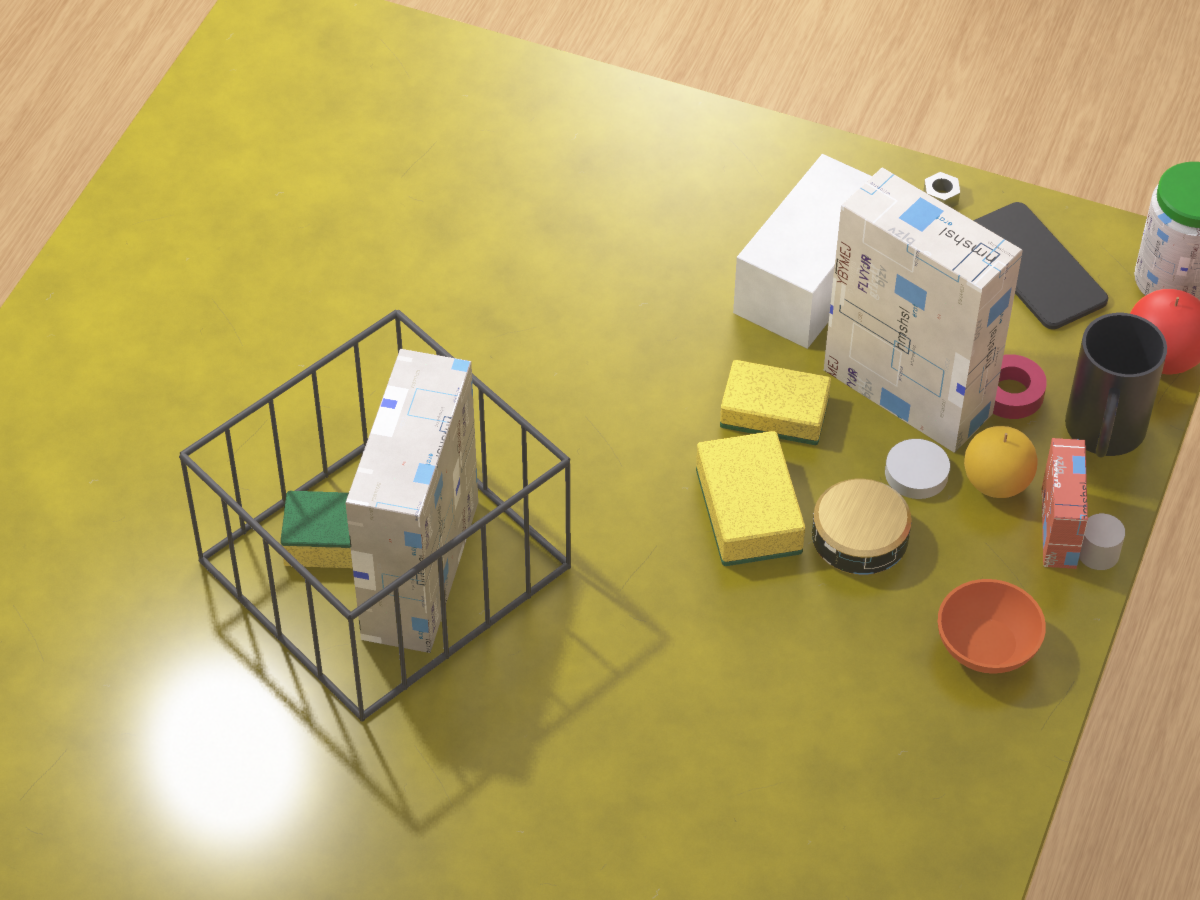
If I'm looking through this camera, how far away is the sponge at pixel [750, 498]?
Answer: I'd estimate 2.43 m.
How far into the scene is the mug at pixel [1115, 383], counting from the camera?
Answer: The mug at pixel [1115, 383] sits about 2.43 m away.
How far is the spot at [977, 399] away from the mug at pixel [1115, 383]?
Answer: Estimated: 0.12 m.
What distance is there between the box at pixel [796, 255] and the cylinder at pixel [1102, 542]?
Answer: Around 0.39 m, point to point.
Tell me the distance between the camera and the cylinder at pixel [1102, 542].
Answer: About 2.41 m.
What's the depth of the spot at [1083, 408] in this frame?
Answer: The depth is 2.48 m.
